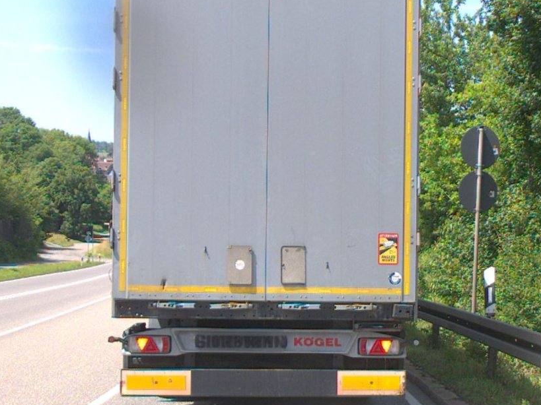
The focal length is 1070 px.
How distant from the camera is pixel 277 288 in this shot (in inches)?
345

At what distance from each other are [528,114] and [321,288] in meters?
10.3

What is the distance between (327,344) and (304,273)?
0.61 m

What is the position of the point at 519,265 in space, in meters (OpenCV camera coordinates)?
(4.56, 1.10, 19.36)

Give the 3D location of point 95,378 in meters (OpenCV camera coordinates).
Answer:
(-2.13, 2.05, 13.04)

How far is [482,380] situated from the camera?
37.9 ft

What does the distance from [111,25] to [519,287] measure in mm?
12182

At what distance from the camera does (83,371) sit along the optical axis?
1368 centimetres

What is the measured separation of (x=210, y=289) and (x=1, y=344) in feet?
31.8

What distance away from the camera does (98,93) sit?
8618 millimetres

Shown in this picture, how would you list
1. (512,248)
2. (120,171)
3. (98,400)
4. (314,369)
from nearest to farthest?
(120,171), (314,369), (98,400), (512,248)

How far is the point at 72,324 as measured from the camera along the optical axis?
22415 mm

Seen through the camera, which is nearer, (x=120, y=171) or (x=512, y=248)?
(x=120, y=171)

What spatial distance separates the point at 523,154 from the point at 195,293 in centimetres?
1391

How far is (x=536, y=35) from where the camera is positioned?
1634 cm

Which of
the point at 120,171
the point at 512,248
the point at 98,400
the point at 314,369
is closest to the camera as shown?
the point at 120,171

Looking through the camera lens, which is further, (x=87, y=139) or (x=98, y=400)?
(x=98, y=400)

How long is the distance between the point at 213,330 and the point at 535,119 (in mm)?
10342

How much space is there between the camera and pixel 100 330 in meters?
20.6

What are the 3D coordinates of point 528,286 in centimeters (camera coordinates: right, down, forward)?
(452, 141, 1845)

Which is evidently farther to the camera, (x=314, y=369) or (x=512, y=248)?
(x=512, y=248)

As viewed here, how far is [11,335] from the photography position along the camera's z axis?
1905 centimetres

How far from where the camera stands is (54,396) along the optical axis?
37.5ft
